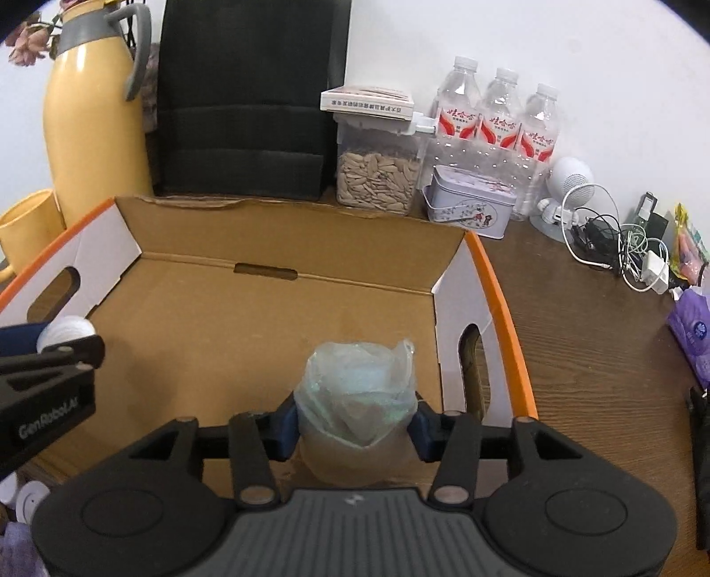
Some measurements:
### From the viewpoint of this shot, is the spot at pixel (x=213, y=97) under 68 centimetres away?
yes

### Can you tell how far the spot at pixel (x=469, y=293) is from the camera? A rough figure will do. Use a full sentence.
Looking through the camera, the spot at pixel (x=469, y=293) is about 21 centimetres away.

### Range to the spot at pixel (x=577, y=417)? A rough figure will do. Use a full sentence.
The depth at the spot at pixel (x=577, y=417) is 20 centimetres.

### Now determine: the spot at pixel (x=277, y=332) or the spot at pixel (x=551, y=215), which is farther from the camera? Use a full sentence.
Of the spot at pixel (x=277, y=332) and the spot at pixel (x=551, y=215), the more distant from the viewpoint is the spot at pixel (x=551, y=215).

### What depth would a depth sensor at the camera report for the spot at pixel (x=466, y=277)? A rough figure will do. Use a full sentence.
As far as I can tell, the spot at pixel (x=466, y=277) is 22 centimetres from the camera.

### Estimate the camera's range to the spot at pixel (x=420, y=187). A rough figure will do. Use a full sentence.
The camera sees the spot at pixel (x=420, y=187) at a depth of 43 centimetres.

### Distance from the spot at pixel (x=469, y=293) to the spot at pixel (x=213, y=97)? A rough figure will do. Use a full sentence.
In the real scene, the spot at pixel (x=213, y=97) and the spot at pixel (x=469, y=293) are separated by 39 centimetres, point to point.

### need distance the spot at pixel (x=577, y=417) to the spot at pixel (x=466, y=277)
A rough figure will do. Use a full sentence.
The spot at pixel (x=577, y=417) and the spot at pixel (x=466, y=277) are 14 centimetres apart.

